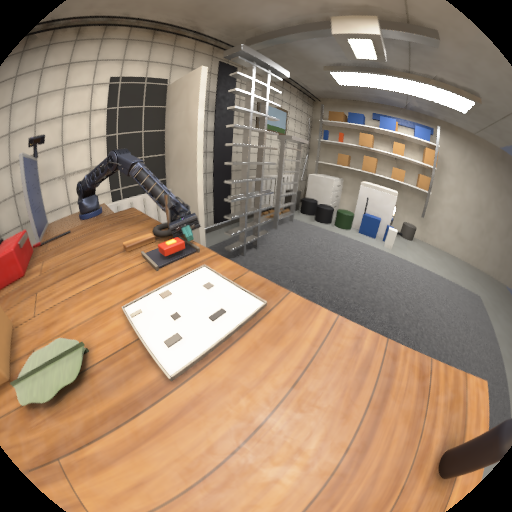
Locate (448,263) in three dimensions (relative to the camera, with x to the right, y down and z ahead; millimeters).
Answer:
(3941, 154, 2518)

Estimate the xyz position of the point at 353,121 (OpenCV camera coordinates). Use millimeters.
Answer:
(2174, -2998, 3160)

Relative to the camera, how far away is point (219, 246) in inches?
96.64

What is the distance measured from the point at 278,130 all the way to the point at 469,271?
511.4 centimetres

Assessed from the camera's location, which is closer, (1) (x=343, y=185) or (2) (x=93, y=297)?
(2) (x=93, y=297)

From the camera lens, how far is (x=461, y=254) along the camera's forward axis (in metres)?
2.724

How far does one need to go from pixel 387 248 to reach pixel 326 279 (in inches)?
71.58

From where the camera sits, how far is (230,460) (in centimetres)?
15.4

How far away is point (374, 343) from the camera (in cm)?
33.7

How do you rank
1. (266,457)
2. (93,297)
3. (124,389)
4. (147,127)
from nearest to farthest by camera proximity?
(266,457), (124,389), (93,297), (147,127)

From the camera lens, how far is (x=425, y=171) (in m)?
2.816

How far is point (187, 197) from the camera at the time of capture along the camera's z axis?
184.3cm

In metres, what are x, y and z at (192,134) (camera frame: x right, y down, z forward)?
(-0.586, -1.121, 1.462)

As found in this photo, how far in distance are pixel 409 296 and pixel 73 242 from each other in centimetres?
293.3

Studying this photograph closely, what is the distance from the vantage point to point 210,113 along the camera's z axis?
2.053 meters

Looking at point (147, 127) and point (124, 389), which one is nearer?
point (124, 389)

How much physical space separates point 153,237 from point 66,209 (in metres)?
1.605

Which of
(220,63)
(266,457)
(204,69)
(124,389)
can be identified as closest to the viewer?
(266,457)

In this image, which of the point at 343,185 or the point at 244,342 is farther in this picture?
the point at 343,185

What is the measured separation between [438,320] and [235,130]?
367.6 centimetres

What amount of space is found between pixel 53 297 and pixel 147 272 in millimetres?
354

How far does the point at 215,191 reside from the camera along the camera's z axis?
268.1cm

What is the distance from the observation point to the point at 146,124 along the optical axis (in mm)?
1507
